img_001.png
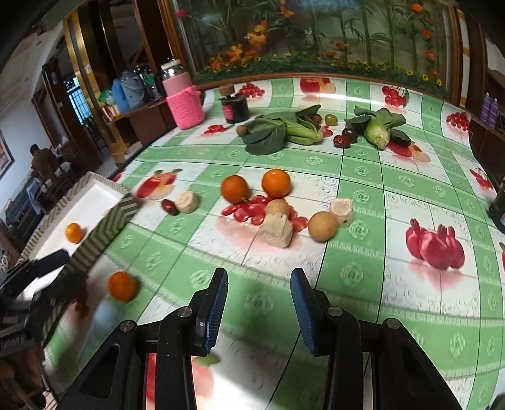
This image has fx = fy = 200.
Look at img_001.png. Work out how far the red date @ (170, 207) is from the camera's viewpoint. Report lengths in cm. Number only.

23.1

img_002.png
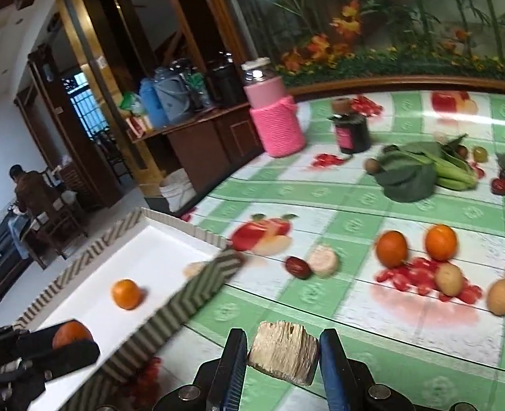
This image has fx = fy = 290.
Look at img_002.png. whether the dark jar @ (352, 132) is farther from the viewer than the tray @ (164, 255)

yes

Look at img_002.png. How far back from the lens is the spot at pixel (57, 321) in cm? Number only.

31.8

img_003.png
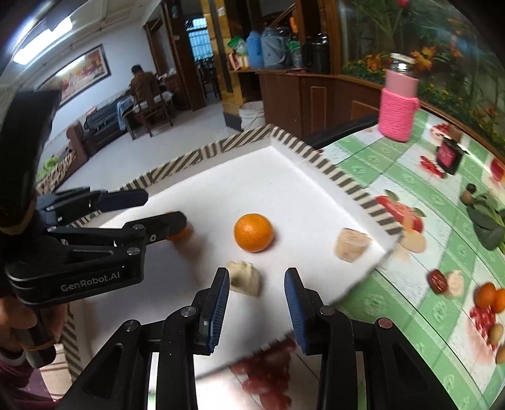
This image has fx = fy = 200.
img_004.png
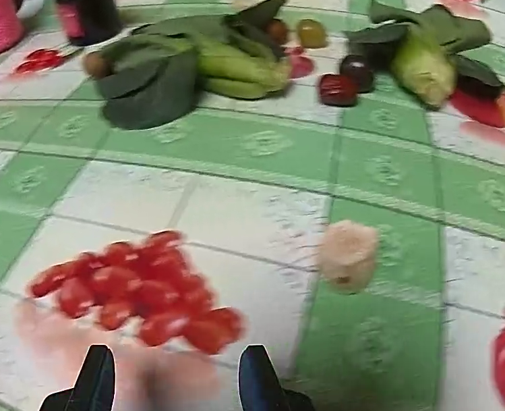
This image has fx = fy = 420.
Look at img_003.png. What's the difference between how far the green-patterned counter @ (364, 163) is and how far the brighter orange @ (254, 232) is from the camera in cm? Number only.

10.6

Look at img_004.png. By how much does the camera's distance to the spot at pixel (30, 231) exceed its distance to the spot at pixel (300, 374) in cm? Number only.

4.9

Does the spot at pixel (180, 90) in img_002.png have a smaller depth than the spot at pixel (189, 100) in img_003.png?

yes

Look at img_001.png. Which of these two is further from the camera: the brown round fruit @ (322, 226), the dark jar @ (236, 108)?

dark jar

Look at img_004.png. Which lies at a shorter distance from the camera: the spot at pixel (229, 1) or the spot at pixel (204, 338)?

spot at pixel (204, 338)

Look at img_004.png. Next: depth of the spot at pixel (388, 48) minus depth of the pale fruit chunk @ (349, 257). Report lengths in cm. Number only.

11.8

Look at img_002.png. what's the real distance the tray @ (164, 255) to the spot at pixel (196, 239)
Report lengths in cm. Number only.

6.0

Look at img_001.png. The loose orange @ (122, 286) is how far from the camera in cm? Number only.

15.1

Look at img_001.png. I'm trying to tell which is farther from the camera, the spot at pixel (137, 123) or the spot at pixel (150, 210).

spot at pixel (137, 123)

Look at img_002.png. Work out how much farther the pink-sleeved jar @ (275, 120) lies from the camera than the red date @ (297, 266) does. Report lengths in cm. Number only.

24.2

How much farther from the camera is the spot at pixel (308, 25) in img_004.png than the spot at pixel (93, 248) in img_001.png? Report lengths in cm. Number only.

11.4

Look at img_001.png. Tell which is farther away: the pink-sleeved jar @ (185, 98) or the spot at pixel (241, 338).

pink-sleeved jar @ (185, 98)

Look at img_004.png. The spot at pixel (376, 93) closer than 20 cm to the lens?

no

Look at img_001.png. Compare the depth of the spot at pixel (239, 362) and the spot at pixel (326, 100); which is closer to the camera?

spot at pixel (239, 362)

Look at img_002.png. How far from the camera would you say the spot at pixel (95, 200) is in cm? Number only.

351.6

